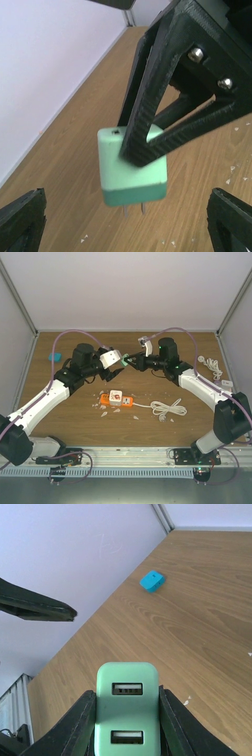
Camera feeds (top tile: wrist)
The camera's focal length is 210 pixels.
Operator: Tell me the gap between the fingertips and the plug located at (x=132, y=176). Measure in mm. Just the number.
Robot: 27
